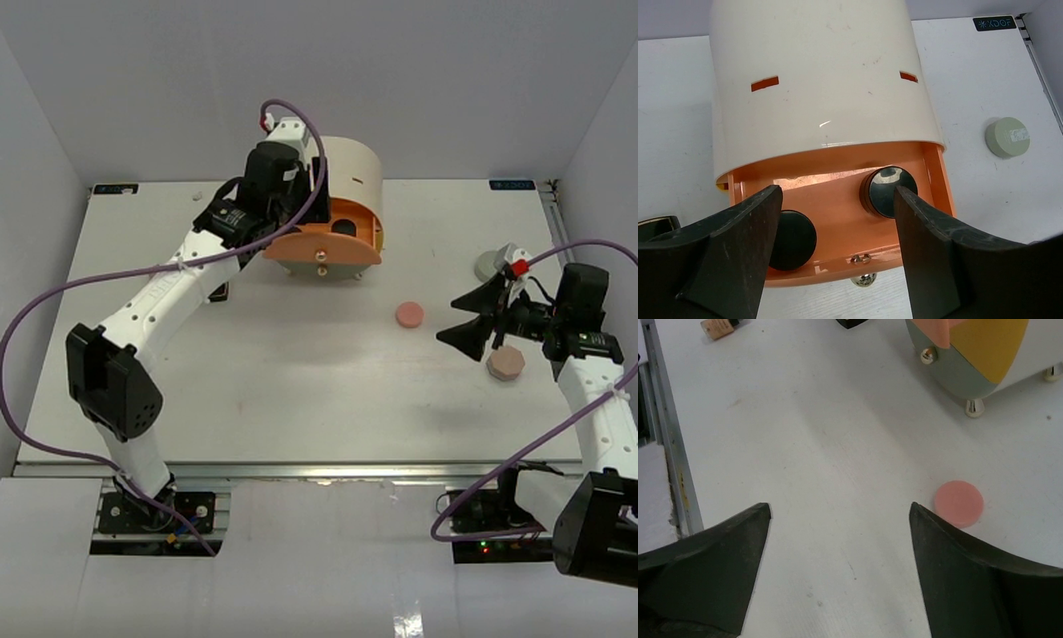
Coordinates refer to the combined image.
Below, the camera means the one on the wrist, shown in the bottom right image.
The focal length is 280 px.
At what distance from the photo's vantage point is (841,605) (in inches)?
12.17

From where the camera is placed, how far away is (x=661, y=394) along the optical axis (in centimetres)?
54.1

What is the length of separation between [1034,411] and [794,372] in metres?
0.381

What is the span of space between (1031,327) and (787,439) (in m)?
0.323

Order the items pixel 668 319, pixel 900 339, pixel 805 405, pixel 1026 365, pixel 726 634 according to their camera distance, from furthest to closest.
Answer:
pixel 668 319 → pixel 900 339 → pixel 805 405 → pixel 1026 365 → pixel 726 634

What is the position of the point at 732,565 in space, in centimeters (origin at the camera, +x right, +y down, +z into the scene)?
(-4.3, 3.2, 10.3)

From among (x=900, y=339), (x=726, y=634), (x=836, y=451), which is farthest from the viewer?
(x=900, y=339)

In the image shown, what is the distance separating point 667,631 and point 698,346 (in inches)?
25.88

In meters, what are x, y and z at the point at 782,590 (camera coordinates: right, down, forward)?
(-0.080, 0.131, 0.327)

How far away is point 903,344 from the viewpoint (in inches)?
18.96

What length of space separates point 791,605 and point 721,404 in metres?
0.359

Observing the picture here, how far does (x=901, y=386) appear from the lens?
440 millimetres

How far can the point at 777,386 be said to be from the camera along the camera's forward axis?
48.6cm

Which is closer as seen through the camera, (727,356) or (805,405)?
(805,405)

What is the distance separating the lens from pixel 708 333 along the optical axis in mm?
557

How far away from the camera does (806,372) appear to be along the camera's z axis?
48.8cm

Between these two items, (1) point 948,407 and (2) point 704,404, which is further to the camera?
(2) point 704,404

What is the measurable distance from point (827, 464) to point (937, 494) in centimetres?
15.4

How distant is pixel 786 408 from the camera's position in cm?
45.8

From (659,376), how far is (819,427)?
39.3cm

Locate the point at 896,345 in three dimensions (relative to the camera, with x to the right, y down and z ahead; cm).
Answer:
(8.0, -22.8, 48.3)

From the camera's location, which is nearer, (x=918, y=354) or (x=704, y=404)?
(x=918, y=354)

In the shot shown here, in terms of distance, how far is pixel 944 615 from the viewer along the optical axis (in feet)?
0.315
